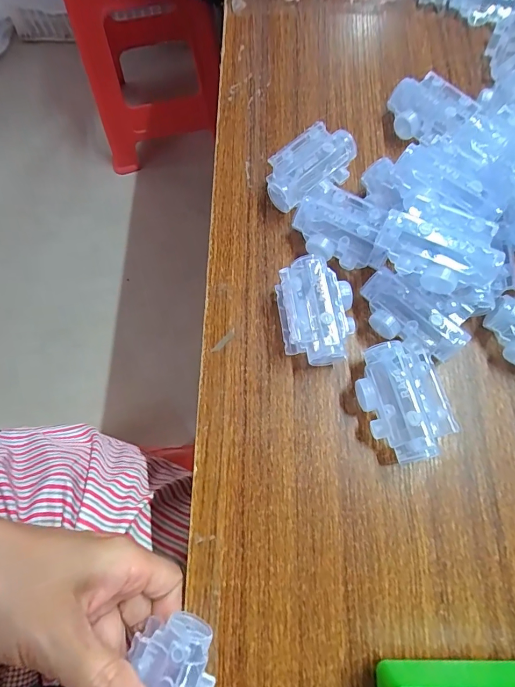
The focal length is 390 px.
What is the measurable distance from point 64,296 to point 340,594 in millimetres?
1026

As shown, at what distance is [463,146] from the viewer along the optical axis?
24.7 cm

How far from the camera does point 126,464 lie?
36.1 centimetres

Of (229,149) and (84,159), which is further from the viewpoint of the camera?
(84,159)

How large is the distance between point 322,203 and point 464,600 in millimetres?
254

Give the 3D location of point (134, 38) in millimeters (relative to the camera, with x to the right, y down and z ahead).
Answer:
(-330, -819, 1047)

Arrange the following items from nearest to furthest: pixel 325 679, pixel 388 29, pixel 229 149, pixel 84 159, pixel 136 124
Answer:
pixel 325 679
pixel 229 149
pixel 388 29
pixel 136 124
pixel 84 159

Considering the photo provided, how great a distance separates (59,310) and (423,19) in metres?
0.982

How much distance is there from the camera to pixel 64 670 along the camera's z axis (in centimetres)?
16.8

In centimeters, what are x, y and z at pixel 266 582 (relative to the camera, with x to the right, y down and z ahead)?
(0.5, 13.5, 22.0)

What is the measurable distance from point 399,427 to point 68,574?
188mm

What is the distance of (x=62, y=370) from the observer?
100.4 cm

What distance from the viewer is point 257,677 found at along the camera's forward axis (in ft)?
0.677

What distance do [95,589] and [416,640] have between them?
0.565 feet

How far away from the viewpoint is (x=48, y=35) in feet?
3.747

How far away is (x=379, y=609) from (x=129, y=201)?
1.170 m

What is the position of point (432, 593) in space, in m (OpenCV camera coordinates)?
(0.098, 0.139, 0.217)

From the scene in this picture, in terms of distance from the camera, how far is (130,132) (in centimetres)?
103.3

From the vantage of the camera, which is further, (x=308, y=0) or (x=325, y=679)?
(x=308, y=0)

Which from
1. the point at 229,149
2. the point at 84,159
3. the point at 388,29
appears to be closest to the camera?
the point at 229,149

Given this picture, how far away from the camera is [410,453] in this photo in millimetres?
219

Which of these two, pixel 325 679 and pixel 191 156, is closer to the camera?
pixel 325 679

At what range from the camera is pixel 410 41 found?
1.125ft
